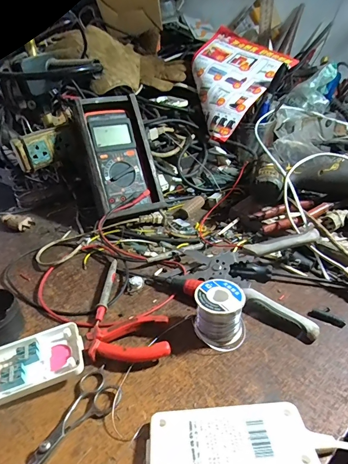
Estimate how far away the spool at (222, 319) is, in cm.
35.9
